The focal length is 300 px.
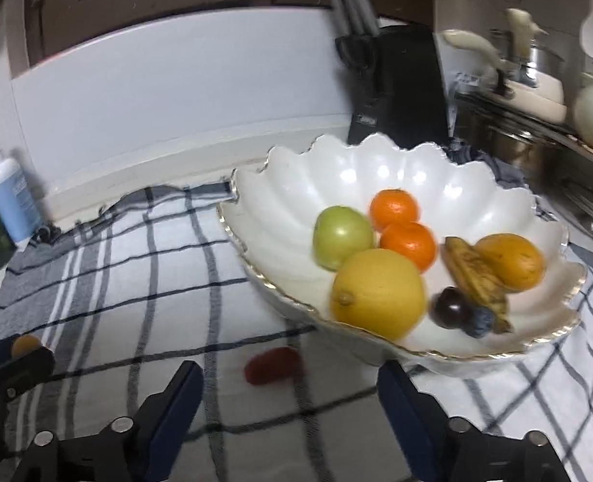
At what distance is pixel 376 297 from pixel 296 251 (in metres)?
0.116

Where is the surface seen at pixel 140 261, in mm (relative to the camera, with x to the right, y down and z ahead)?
(-152, 16, 264)

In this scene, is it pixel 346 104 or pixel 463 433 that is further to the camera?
pixel 346 104

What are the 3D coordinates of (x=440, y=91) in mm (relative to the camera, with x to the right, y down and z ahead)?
(216, -235, 378)

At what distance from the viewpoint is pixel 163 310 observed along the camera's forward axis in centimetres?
21.1

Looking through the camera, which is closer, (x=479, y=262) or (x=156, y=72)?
(x=479, y=262)

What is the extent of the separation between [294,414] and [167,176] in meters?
0.385

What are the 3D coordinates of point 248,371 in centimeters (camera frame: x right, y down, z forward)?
(-2.8, 7.5, 15.9)

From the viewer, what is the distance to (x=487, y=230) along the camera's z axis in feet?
0.857

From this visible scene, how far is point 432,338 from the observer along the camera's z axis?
0.567 ft

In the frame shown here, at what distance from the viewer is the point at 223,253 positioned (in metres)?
0.268

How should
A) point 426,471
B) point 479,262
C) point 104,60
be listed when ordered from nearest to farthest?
point 426,471, point 479,262, point 104,60

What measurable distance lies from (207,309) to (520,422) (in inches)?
9.32

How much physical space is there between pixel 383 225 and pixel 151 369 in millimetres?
220

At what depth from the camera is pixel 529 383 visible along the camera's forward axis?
0.144 meters

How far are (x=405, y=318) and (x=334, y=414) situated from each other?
66 millimetres

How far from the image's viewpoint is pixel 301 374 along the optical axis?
16.8cm

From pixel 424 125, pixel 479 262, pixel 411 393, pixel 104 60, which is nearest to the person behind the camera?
pixel 411 393

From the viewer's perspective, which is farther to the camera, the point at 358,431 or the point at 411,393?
the point at 358,431

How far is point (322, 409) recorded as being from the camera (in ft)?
0.485

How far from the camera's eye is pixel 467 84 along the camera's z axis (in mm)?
448

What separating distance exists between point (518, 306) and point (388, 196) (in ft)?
0.479

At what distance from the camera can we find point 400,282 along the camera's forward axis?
144 millimetres
